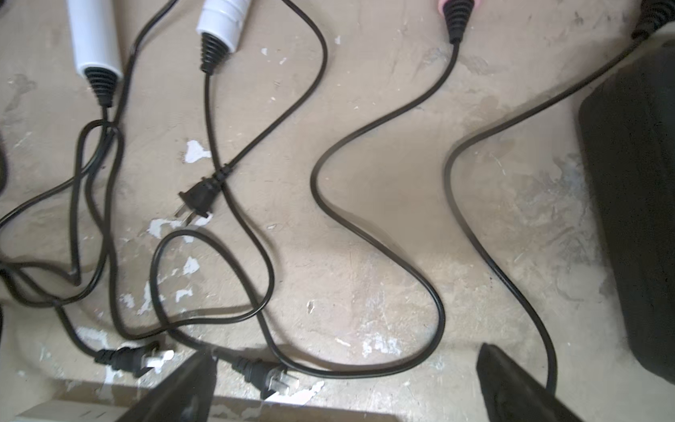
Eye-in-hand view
Operator: How far from the camera would you say the spot at pixel [322, 244] is?
Options: 8.9 in | 4.4 in
Robot: 8.9 in
Operator: How far is the spot at pixel [84, 250] located from the spot at pixel [322, 244]?
Options: 4.1 in | 8.9 in
Robot: 8.9 in
Operator: In this photo, does the spot at pixel [184, 297] lie less than 6 in from the point the shot was taken from?
Options: Yes | No
Robot: No
Operator: If you stretched a string from the spot at pixel [230, 176] straight to the spot at pixel [629, 256], how long would it be?
Options: 5.7 in | 12.0 in | 2.7 in
Robot: 12.0 in
Operator: Distance of the spot at pixel [230, 176] from camera < 20 in?
Options: No | Yes
Robot: Yes
Operator: the depth at the spot at pixel [629, 256]?
Options: 3.6 in | 6.8 in
Robot: 6.8 in
